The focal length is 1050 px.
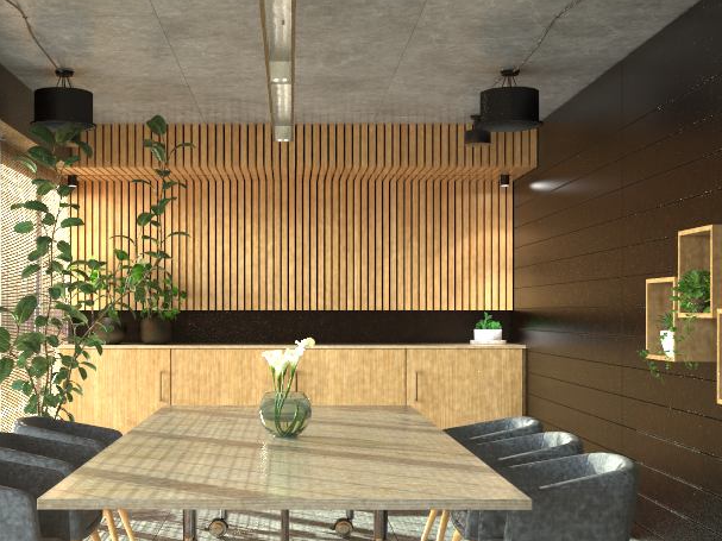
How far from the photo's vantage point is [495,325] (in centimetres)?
1155

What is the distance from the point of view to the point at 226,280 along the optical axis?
1156 centimetres

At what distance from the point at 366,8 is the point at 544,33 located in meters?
1.37

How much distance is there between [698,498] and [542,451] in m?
1.46

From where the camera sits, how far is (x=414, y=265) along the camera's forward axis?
38.4 feet

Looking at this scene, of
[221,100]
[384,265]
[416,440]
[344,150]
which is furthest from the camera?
[384,265]

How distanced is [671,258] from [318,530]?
3142 mm

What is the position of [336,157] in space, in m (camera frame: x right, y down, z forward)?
(-0.26, -1.16, 10.87)

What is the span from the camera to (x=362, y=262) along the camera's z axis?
1167cm

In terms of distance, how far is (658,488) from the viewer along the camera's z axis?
716 centimetres

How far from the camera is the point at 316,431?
19.9 feet

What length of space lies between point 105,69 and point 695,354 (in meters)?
4.79

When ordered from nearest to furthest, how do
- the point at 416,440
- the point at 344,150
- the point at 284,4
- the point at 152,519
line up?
the point at 284,4, the point at 416,440, the point at 152,519, the point at 344,150

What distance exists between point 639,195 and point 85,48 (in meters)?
4.06

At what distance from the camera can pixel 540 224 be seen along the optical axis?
415 inches

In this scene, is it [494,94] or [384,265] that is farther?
[384,265]

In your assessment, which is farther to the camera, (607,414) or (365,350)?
(365,350)

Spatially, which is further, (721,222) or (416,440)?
(721,222)

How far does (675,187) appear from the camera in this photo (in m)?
6.93

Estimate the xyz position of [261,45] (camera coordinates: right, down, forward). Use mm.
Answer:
(-707, -1583, 7469)

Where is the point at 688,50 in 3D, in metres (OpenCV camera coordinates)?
(2.01, -1.35, 6.74)

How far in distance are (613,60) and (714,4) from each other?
1739mm

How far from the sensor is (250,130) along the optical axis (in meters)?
10.5
